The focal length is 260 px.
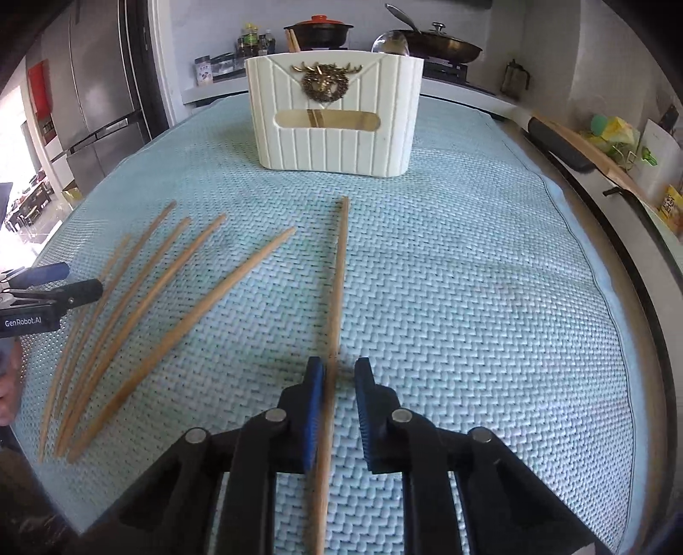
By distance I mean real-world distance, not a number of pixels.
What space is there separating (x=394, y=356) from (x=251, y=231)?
0.449 ft

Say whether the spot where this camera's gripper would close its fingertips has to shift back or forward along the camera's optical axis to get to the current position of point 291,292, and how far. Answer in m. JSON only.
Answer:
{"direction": "forward", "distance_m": 0.027}

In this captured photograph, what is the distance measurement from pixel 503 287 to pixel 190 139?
19.67 inches

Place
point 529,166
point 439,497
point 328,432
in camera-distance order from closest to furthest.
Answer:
point 439,497 < point 328,432 < point 529,166

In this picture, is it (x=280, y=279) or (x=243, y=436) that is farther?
(x=280, y=279)

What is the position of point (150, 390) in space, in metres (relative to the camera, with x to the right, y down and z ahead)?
(-0.106, 0.054, 0.114)

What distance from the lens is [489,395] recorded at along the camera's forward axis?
117 millimetres

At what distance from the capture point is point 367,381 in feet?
0.319

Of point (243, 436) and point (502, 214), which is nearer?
point (243, 436)

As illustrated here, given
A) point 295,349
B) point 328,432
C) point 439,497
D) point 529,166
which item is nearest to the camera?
point 439,497

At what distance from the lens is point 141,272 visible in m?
0.166

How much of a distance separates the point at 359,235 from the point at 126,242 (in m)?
0.222

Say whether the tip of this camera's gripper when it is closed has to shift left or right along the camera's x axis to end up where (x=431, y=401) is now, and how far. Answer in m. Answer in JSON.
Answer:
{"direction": "right", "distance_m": 0.046}

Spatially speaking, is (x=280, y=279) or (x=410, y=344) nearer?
(x=410, y=344)

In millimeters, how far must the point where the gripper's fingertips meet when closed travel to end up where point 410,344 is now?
40

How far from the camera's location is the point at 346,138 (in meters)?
0.207

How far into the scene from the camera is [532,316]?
0.144 metres

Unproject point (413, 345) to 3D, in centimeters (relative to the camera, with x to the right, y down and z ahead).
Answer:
(4.1, 2.7, 13.6)

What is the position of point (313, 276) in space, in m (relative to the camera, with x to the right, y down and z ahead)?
(-0.015, -0.012, 0.164)

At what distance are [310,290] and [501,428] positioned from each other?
13.6cm

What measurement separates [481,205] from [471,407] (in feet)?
0.637

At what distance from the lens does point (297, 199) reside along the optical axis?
211 millimetres

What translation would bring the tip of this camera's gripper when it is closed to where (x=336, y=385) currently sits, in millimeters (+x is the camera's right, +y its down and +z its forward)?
(-1, 7, -6)

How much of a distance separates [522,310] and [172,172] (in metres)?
0.408

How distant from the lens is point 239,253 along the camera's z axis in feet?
0.566

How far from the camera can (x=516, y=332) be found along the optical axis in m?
0.139

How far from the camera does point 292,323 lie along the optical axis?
0.144m
